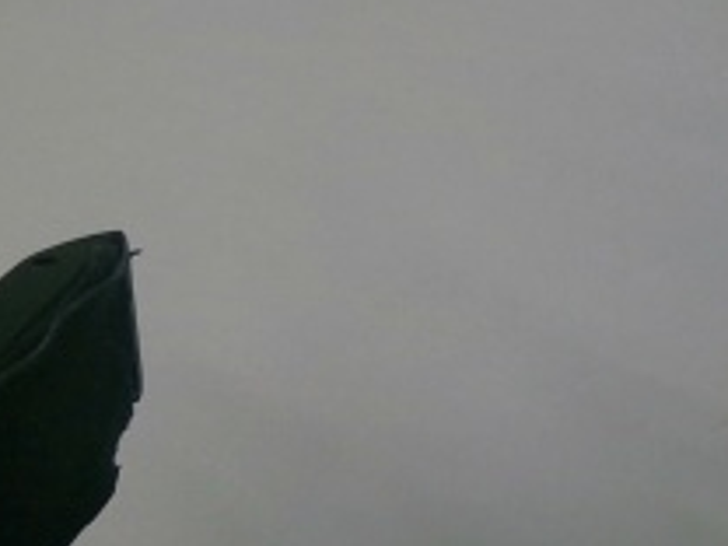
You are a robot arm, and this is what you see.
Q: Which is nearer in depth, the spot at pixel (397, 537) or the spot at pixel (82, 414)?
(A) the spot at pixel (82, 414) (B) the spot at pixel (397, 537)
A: A
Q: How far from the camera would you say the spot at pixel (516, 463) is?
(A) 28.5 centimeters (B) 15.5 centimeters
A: B
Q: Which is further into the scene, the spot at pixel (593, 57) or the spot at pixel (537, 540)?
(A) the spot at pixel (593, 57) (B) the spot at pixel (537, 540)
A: A
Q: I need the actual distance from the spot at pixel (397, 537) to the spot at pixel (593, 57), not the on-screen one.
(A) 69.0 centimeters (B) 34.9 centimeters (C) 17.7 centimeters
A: C
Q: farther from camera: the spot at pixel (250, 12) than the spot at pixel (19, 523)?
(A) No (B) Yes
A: B
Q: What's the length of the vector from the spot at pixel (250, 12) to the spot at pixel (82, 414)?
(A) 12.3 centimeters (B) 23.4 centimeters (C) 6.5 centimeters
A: B
